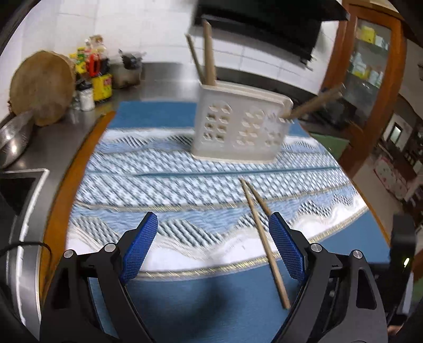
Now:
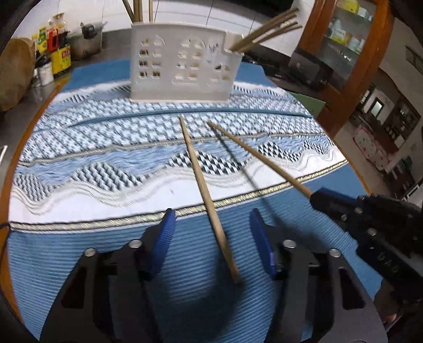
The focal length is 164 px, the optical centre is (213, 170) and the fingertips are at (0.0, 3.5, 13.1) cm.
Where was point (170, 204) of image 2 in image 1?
[243, 257]
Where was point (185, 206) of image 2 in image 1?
[254, 258]
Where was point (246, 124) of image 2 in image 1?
[291, 184]
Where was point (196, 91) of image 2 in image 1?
[250, 152]
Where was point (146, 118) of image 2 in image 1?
[211, 178]
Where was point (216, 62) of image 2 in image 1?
[271, 129]
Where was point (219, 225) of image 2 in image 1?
[278, 271]
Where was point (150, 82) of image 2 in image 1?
[214, 144]
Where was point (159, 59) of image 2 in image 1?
[225, 125]
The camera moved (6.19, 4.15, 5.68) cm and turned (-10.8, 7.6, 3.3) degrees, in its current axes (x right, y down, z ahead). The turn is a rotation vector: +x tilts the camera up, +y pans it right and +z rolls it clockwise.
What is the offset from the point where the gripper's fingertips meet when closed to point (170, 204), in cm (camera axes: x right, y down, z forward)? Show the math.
In image 1: (243, 257)
Lens distortion: too large to triangulate
Depth by eye ≈ 15.9 cm
Right of the camera ≈ -4.3 cm
Down from the camera ≈ 3.4 cm
From the fingertips = (right, down, depth) - fingertips = (-4.3, 3.4, 15.9) - (0.0, 3.5, 13.1) = (-4.3, -0.1, 2.8) cm
Between the fingers? no
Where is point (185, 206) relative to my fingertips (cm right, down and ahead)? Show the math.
In image 1: (254, 258)
Lens distortion: too large to triangulate
Depth by eye ≈ 16.2 cm
Right of the camera = (x - centre x) * depth / focal length = (185 - 213) * 16.2 / 164 = -2.8 cm
Down from the camera = (y - centre y) * depth / focal length = (206 - 170) * 16.2 / 164 = 3.6 cm
From the fingertips = (right, down, depth) - fingertips = (-2.8, 3.6, 16.2) - (0.0, 3.5, 13.1) = (-2.8, 0.1, 3.1) cm
Between the fingers? no
